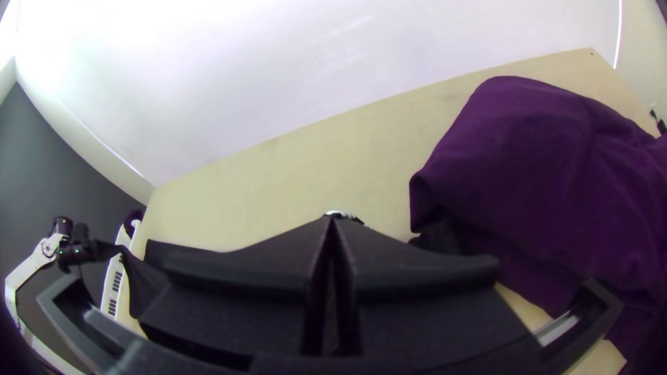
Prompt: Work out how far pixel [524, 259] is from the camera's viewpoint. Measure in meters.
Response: It's roughly 0.115 meters from the lens.

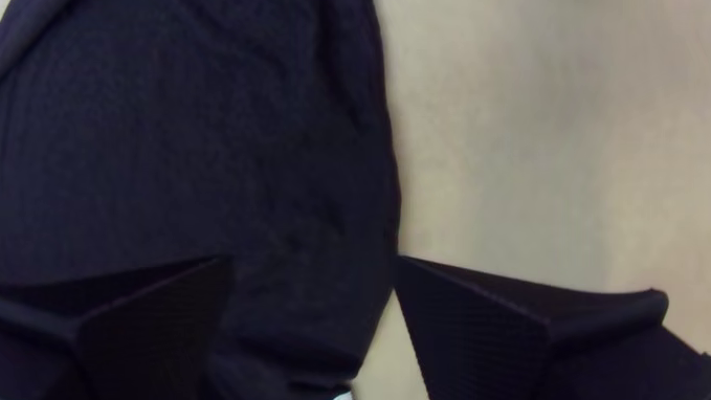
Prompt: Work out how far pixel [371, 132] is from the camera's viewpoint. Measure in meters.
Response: It's roughly 0.198 meters from the lens.

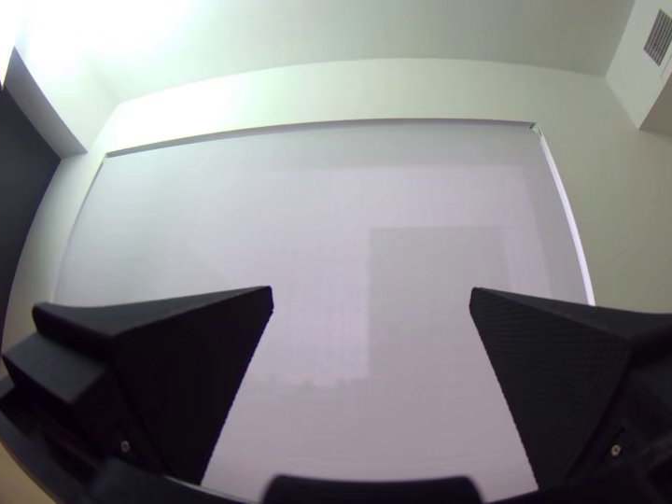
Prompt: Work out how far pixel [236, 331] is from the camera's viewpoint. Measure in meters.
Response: It's roughly 0.084 meters from the lens.

